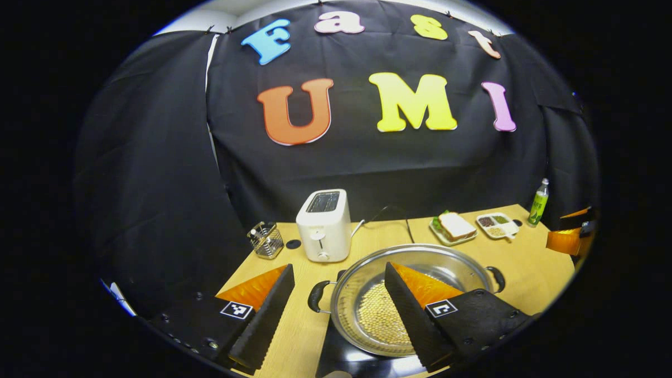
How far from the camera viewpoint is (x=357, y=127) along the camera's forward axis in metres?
0.629

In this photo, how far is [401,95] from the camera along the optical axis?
1.858ft

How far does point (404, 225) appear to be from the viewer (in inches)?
24.23

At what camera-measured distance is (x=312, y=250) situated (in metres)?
0.441

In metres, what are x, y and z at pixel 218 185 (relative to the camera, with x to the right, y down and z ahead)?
(-0.494, -0.018, 0.635)

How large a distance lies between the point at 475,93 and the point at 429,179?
528 millimetres

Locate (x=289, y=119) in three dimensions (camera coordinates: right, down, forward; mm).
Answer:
(-182, -309, 630)

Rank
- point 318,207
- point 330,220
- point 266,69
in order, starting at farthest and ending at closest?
1. point 266,69
2. point 318,207
3. point 330,220

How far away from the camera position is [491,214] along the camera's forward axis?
20.22 inches

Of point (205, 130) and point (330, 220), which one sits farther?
point (205, 130)

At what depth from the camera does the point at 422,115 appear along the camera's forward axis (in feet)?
1.912

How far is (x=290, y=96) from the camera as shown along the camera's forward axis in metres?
0.599

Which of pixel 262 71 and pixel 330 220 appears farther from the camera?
pixel 262 71

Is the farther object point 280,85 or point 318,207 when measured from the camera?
point 280,85

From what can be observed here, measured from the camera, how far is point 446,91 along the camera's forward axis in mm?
527

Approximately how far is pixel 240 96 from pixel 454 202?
1.081m

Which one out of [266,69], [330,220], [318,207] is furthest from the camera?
[266,69]

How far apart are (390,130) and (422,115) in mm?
155

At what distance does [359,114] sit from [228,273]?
950 mm

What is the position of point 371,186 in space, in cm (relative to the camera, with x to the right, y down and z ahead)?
(14.0, -1.1, 69.1)

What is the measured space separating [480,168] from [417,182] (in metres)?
0.337

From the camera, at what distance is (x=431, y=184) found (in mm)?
662

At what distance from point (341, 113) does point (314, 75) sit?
0.219 meters
